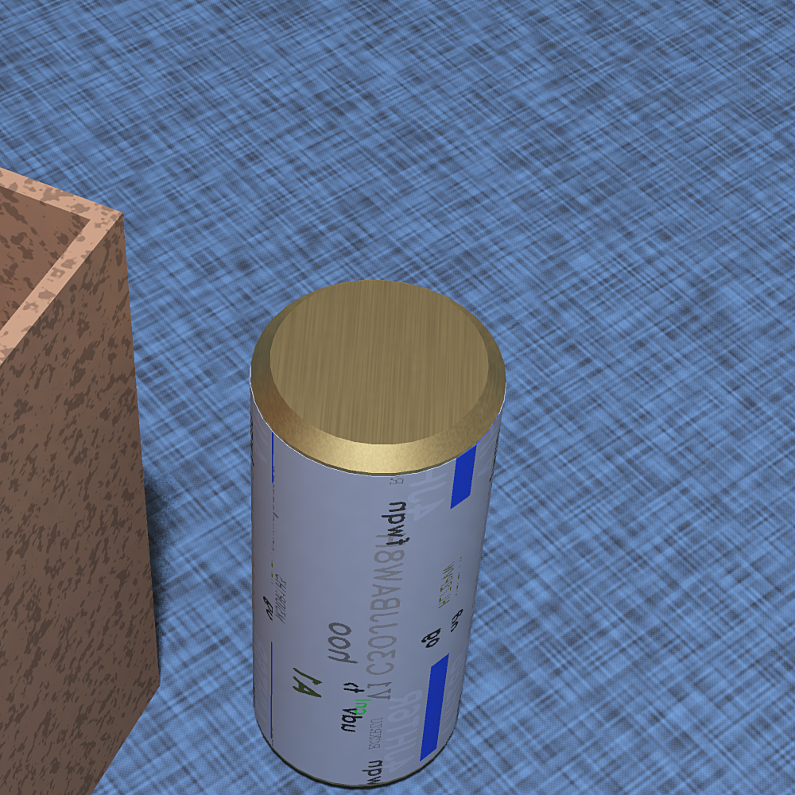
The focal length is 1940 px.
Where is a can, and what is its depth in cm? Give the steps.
Position in the image: (368, 523)
Opposite edges: (251, 533), (484, 533)
Span in the image = 484 − 251 = 233 px
True span ≈ 5.1 cm
Distance = focal length × true span / span in the image = 1940 × 5.1 / 233 = 42.5 cm
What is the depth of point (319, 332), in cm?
40.2
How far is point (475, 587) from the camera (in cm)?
44.7
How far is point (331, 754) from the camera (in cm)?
46.9
